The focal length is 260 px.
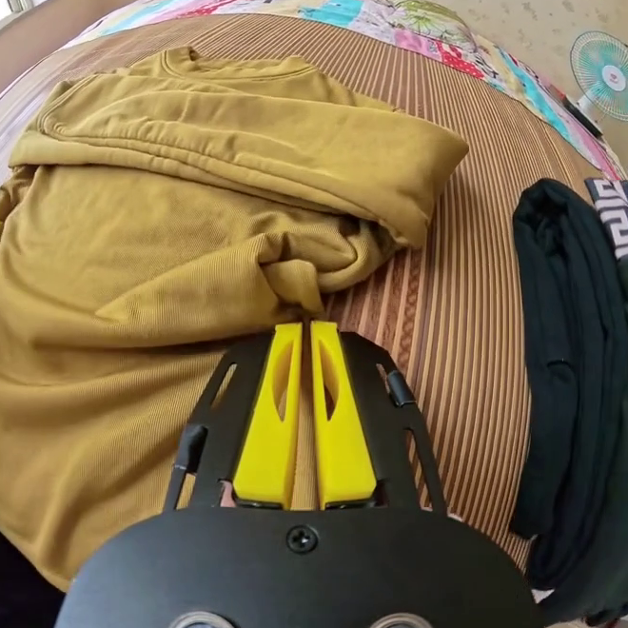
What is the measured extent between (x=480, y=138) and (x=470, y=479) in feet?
1.63

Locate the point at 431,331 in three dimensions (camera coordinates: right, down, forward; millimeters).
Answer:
(103, 14, 220)

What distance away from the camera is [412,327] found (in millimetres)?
218

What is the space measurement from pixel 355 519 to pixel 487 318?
0.835 feet

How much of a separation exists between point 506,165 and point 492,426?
401 mm

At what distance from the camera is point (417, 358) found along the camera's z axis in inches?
8.33

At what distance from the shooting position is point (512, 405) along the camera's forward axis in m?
0.21

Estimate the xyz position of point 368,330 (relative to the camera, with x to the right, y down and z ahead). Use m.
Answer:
(0.044, 0.013, 0.212)

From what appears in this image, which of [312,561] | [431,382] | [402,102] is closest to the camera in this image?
[312,561]

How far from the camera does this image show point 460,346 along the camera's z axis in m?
0.22

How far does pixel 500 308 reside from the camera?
0.24 meters

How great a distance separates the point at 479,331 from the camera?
0.751ft

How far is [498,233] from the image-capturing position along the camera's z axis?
0.903 feet

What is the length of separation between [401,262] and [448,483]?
20.0 cm

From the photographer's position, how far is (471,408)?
20.5cm

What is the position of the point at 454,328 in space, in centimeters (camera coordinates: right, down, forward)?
(12.9, 1.2, 22.5)

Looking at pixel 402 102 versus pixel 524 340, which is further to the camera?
pixel 402 102

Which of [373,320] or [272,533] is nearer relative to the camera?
[272,533]

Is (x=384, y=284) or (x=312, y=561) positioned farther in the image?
(x=384, y=284)

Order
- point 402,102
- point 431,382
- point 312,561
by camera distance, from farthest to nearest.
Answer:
point 402,102 → point 431,382 → point 312,561

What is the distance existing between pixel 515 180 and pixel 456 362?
34.0 centimetres

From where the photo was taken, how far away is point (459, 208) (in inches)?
10.86
